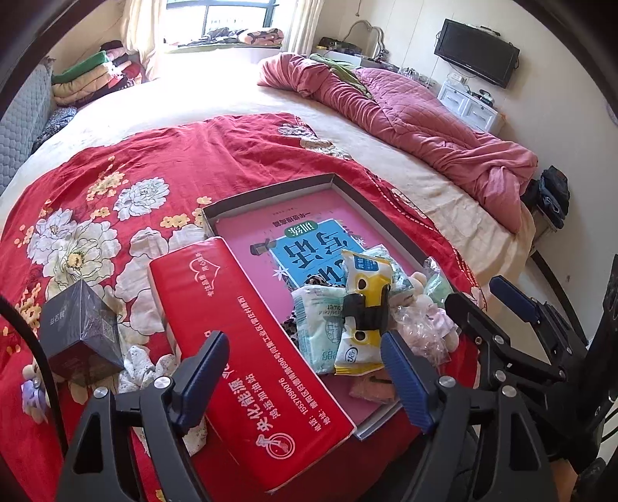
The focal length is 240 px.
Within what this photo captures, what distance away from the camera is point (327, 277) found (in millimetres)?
278

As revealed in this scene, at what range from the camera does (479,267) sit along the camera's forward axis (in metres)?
0.365

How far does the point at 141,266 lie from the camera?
235 mm

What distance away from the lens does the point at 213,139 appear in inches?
17.40

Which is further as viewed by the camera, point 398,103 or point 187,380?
point 398,103

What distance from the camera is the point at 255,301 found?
0.159 metres

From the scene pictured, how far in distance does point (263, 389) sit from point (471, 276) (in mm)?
364

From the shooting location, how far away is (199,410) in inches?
2.87

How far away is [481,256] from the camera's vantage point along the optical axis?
0.385 m

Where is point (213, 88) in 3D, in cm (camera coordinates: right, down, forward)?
(-41.1, -80.0, 75.6)

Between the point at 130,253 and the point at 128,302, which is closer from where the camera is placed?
the point at 128,302

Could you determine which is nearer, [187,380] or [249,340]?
[187,380]

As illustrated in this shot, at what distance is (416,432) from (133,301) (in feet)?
1.138

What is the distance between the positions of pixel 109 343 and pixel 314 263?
252 millimetres

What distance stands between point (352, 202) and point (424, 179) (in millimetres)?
296

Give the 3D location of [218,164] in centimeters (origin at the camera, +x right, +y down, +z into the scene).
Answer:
(-16.3, -19.7, 38.8)

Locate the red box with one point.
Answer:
(240,359)

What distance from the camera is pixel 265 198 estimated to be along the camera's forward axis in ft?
1.063
